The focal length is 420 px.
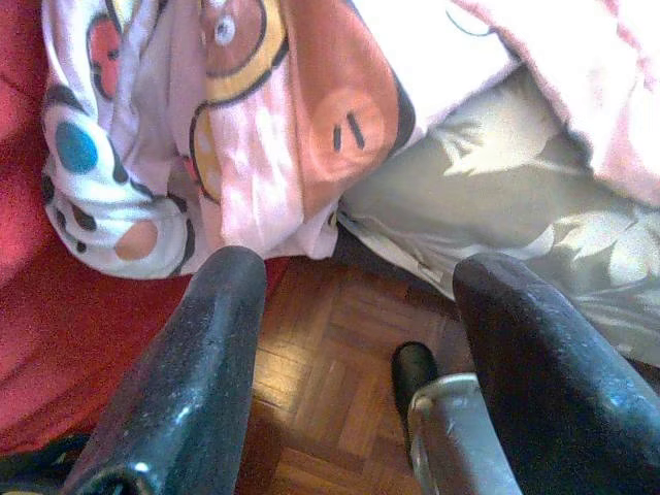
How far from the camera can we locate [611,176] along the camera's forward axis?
0.756ft

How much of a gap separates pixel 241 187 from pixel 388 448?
0.54m

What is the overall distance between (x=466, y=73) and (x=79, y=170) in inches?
8.56

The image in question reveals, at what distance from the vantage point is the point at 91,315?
339 millimetres

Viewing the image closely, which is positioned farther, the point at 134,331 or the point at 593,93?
the point at 134,331

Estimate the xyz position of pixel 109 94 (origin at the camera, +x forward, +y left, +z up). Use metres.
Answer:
(0.237, 0.126, 0.088)

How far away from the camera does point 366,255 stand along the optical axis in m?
0.47

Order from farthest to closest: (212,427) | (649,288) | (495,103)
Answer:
1. (649,288)
2. (495,103)
3. (212,427)

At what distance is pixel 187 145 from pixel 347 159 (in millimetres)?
112

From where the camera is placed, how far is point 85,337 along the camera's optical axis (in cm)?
34.3

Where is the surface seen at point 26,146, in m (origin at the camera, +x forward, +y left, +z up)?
(0.244, 0.180, 0.059)

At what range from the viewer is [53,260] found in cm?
28.4

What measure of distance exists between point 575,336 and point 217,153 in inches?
8.00

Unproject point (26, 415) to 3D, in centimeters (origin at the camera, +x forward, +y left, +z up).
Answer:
(32.8, 24.1, -13.4)

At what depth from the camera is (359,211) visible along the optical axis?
35.7 centimetres

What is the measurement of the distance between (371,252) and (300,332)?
259 mm

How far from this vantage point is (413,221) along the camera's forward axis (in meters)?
0.32

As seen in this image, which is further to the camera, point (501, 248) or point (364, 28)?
point (501, 248)

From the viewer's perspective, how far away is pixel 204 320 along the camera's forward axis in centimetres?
6.7

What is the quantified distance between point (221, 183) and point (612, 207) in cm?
23.6

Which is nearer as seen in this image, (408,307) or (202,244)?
(202,244)

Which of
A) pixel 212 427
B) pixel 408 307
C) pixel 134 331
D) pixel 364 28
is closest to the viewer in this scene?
pixel 212 427

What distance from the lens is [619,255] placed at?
0.27 m
